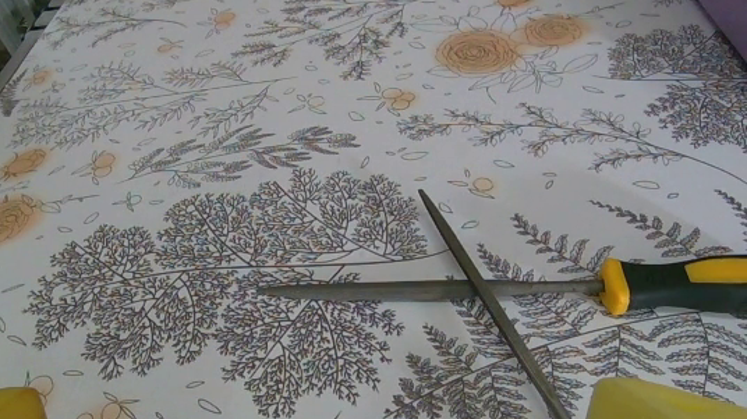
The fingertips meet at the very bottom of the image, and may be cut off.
Between the slanting shaft @ (x=503, y=330) and the yellow-black handle @ (x=678, y=286), my fingertips are closest to the slanting shaft.
